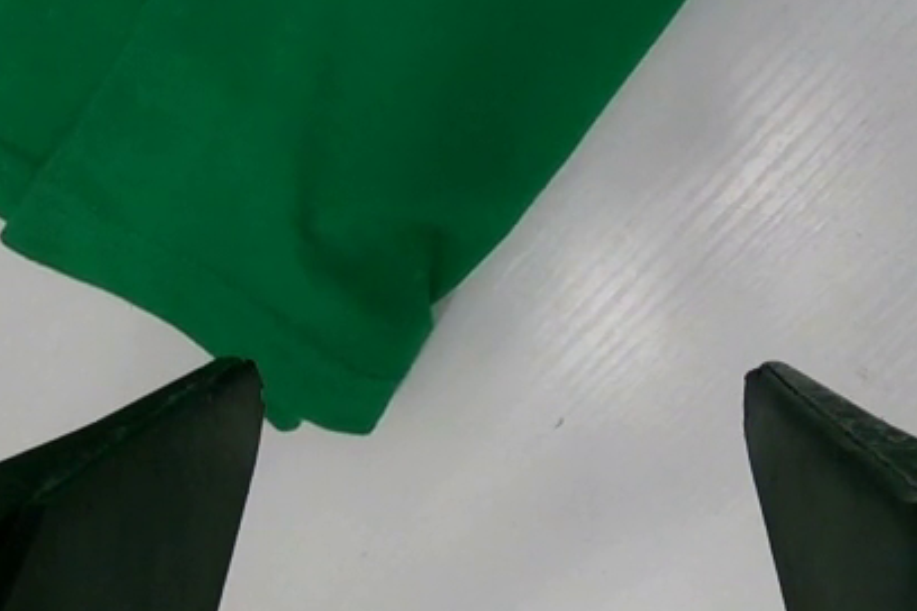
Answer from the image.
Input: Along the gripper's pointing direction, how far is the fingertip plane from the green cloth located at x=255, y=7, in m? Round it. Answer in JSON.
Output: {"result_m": 0.09}
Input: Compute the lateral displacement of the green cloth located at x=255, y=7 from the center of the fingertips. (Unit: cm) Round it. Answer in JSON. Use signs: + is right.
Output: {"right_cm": -6}
